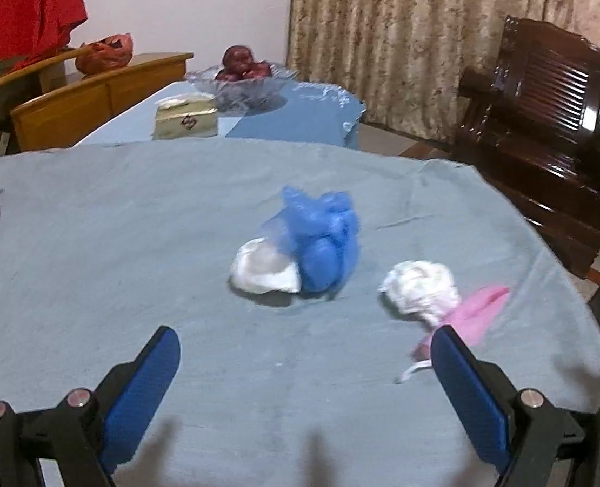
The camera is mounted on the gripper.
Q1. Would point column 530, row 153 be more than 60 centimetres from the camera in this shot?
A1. Yes

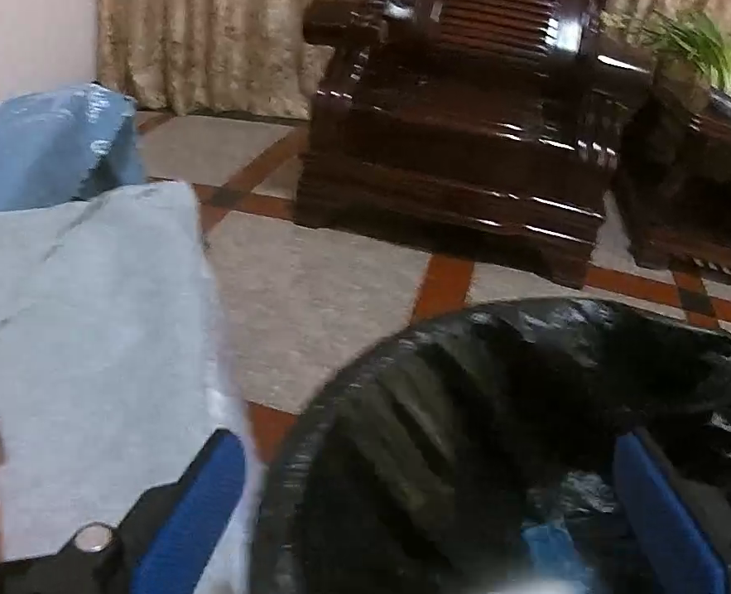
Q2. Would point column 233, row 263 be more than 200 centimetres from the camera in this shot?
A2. No

